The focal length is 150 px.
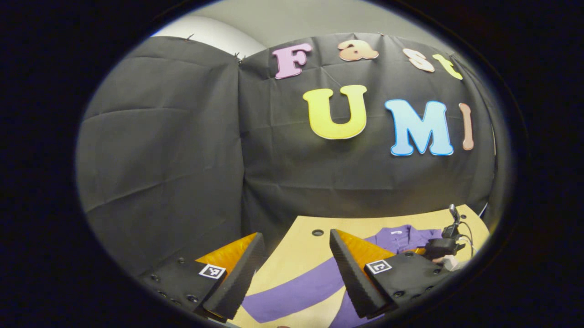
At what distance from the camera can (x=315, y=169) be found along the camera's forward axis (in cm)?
85.5

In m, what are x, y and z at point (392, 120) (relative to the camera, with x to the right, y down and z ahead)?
(0.547, -0.289, 0.617)

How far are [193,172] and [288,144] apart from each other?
61.2 centimetres

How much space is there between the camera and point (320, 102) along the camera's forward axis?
2.620 feet

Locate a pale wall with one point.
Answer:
(214, 34)

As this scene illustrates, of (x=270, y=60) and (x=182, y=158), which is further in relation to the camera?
(x=270, y=60)

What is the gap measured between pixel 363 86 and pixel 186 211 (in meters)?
1.281

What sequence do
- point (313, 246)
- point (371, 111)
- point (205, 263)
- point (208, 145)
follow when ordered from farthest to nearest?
1. point (208, 145)
2. point (371, 111)
3. point (313, 246)
4. point (205, 263)

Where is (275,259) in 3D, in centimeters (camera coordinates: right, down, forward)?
(-6.7, 42.6, 47.2)

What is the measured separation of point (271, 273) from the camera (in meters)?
0.391

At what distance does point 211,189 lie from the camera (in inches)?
31.18

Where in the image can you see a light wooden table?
(301,250)

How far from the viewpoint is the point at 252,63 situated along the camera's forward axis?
94.6cm

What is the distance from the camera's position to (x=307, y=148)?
869 millimetres

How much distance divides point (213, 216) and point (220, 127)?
667 millimetres

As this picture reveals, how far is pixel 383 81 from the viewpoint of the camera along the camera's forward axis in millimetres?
594

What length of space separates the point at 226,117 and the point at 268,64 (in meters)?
0.604

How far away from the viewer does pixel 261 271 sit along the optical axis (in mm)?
404

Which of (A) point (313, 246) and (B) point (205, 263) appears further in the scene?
(A) point (313, 246)
